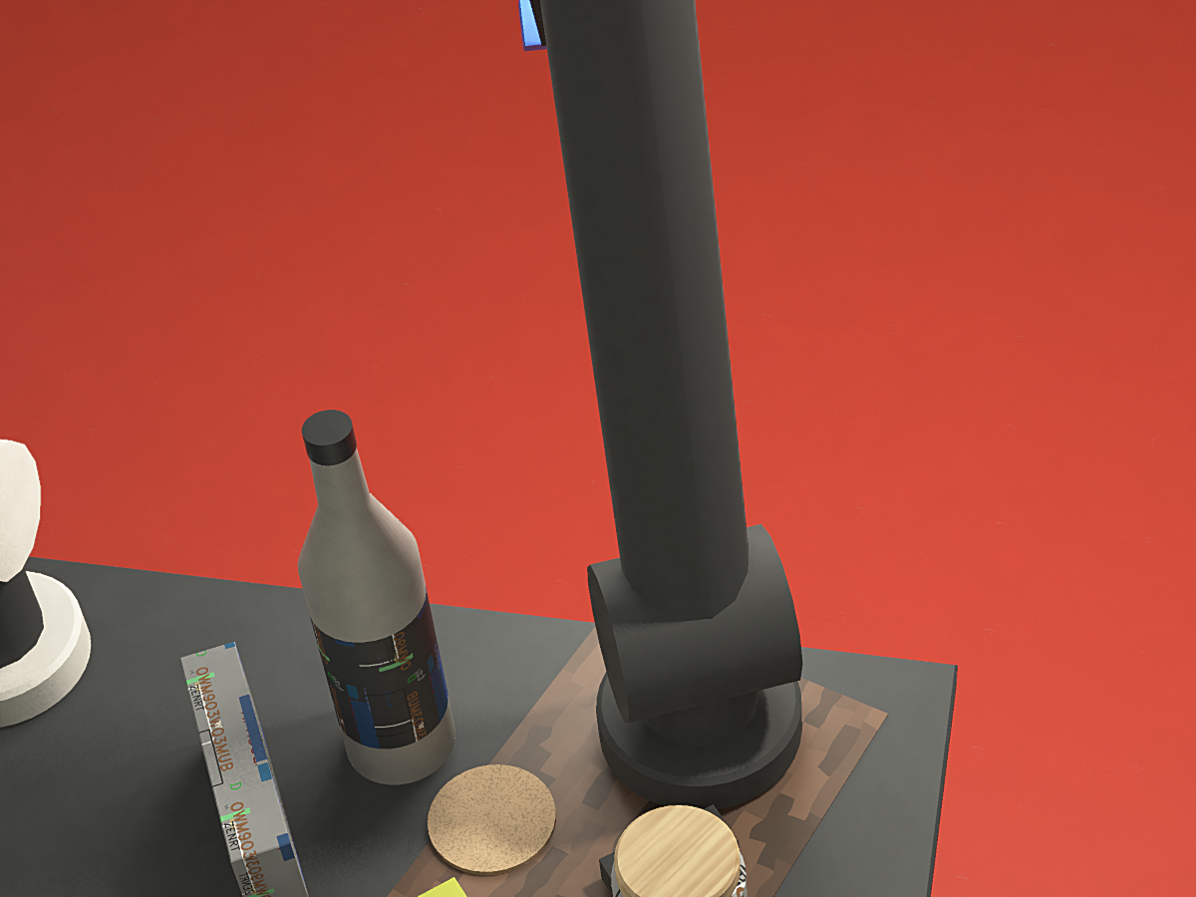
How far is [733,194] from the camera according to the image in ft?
9.525

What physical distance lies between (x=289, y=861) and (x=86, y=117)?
6.938 feet

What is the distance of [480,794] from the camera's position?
4.550ft

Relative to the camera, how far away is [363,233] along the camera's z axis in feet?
9.533

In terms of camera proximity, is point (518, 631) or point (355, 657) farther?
point (518, 631)

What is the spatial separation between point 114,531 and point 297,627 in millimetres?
1085

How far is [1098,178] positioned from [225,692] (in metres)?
1.856

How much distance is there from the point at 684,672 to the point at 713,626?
34 millimetres

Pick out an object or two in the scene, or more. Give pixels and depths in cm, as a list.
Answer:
- box [242,775]: 130.2 cm
- bottle [371,617]: 128.4 cm

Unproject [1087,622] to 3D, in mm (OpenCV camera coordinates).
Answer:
(545, 194, 2313)

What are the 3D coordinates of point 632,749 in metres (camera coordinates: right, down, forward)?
(0.023, 0.198, 1.365)

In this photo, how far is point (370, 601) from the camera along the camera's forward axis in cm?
127.4

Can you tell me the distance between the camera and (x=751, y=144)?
2.983 meters

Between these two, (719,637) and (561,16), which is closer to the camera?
(561,16)

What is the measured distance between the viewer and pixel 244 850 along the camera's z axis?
1262mm

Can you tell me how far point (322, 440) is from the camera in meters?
1.212

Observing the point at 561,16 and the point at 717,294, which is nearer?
the point at 561,16

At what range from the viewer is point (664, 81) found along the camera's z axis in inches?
42.66
